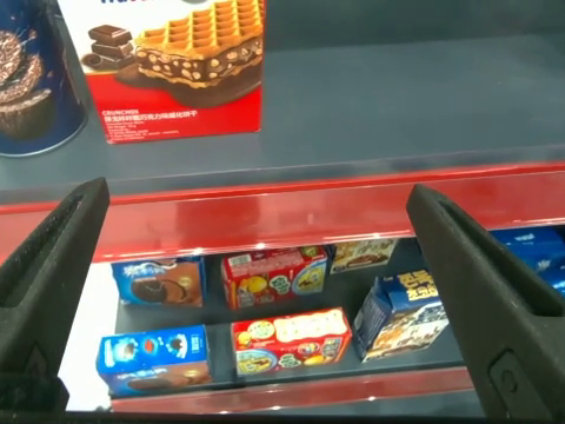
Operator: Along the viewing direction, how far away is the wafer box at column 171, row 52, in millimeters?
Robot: It's 189 millimeters away.
